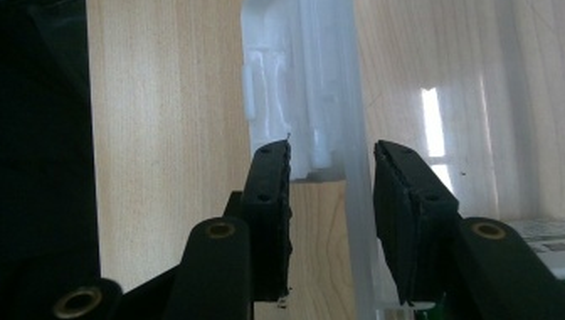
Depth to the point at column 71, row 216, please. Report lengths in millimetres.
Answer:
234 millimeters
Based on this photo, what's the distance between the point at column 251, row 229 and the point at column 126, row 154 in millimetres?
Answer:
143 millimeters
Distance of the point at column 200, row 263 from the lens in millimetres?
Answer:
64 millimeters
